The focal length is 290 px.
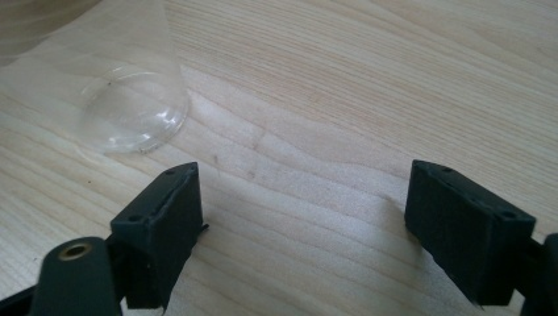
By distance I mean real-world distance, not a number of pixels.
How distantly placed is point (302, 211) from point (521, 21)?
168mm

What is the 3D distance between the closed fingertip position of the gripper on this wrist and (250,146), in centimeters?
2.4

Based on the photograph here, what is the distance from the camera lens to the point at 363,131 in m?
0.123

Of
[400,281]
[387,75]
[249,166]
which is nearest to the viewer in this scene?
[400,281]

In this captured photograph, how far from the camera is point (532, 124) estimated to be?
0.125m

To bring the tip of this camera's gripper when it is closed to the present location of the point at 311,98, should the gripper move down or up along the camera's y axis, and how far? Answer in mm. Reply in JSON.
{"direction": "up", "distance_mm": 34}

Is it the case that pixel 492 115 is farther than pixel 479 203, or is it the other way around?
pixel 492 115

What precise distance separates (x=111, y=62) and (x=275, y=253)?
4.92 inches

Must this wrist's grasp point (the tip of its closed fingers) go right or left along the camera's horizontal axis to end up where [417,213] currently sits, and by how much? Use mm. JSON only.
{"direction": "right", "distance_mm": 33}

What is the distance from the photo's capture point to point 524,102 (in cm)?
13.2

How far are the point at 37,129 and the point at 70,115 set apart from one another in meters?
0.014

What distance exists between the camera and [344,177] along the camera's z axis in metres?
0.113

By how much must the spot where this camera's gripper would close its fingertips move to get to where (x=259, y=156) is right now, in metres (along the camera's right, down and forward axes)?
(-0.016, -0.007, 0.005)

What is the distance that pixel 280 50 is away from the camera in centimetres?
14.8

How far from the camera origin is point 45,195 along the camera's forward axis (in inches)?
4.27

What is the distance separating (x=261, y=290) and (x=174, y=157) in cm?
6.2

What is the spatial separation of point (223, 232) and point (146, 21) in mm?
130

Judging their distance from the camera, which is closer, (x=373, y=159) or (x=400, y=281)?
(x=400, y=281)

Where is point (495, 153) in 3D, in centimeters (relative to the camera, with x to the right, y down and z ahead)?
(9.0, -0.2, 11.8)

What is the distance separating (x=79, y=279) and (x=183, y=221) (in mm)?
28

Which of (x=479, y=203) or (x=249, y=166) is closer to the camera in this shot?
(x=479, y=203)

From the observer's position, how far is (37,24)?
0.146 metres

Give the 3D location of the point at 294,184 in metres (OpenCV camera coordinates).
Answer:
(0.006, 0.011, 0.111)

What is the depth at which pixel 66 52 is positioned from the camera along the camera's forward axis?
0.484 ft

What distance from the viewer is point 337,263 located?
3.81 inches

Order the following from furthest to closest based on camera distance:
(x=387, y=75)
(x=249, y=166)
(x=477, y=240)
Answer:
1. (x=387, y=75)
2. (x=249, y=166)
3. (x=477, y=240)

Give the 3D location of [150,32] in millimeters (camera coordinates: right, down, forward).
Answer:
(-70, -69, 156)
